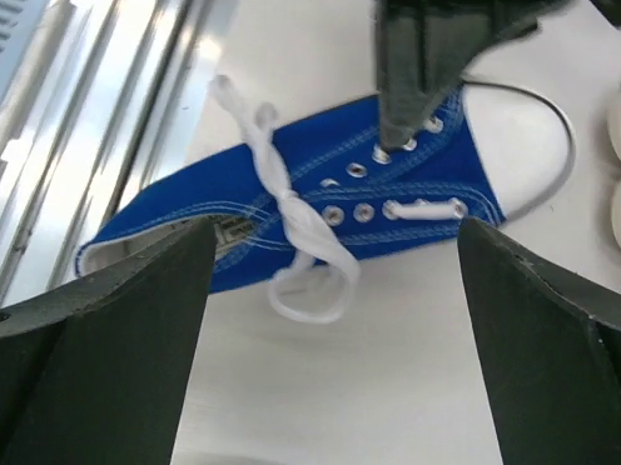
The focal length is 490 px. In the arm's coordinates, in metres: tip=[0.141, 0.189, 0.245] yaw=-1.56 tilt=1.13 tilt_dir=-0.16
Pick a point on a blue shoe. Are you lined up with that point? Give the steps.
Blue shoe: at (490, 155)
Spot straight below the gripper: (271, 253)
Offset right in the picture ≈ 0.109 m
Offset up in the picture ≈ 0.052 m
Picture right, in the arm's axes = (cos(yaw), sin(yaw)) = (cos(-1.56), sin(-1.56)) = (0.011, -1.000)
Picture up, in the arm's axes = (-sin(yaw), cos(yaw)) = (1.000, 0.011)
Move = offset right × picture right + offset up × picture up = 0.109 × (0.011, -1.000) + 0.052 × (1.000, 0.011) = (0.053, -0.108) m
New position = tip + move = (0.141, 0.189) + (0.053, -0.108) = (0.194, 0.081) m
Distance to move = √(0.053² + (-0.108)²) = 0.120 m
Lined up (within 0.02 m)? 0.120 ≥ 0.02, so no
